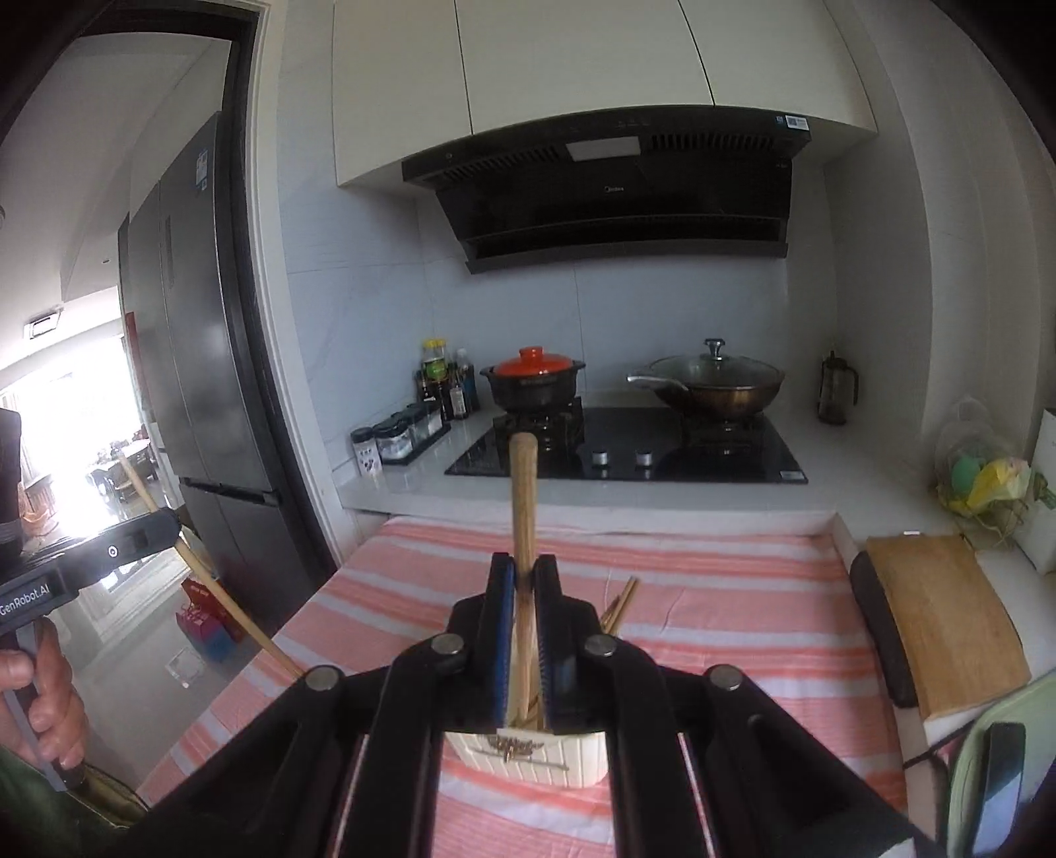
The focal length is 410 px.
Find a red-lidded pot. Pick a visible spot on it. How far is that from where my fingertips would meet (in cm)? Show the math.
Where the fingertips would meet: at (524, 567), depth: about 12.9 cm
Red-lidded pot: at (536, 379), depth: about 88.6 cm
Ahead = object depth - fingertip depth = 88.6 - 12.9 = 75.7 cm
Right of the fingertips: about 3.4 cm
Down from the fingertips: about -20.5 cm
Straight-line distance = sqrt(ahead^2 + right^2 + down^2) = sqrt(75.7^2 + 3.4^2 + (-20.5)^2) = 78.5 cm
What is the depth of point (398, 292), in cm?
108.1
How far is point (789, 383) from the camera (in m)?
0.987
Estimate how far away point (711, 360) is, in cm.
80.4
